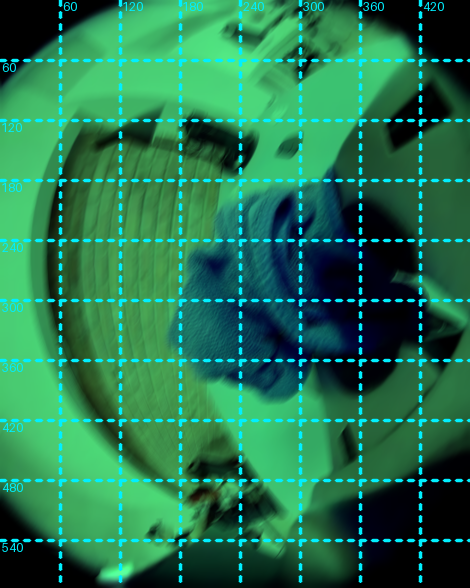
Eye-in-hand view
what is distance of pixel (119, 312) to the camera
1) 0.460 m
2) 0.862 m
1

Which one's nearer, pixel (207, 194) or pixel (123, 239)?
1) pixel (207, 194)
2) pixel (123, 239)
2

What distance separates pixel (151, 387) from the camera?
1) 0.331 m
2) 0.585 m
2

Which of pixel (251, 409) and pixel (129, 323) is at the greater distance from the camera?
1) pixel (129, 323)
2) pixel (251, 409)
1

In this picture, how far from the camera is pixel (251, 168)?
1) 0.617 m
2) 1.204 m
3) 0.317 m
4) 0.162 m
3

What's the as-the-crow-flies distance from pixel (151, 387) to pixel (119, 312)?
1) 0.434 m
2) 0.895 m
1

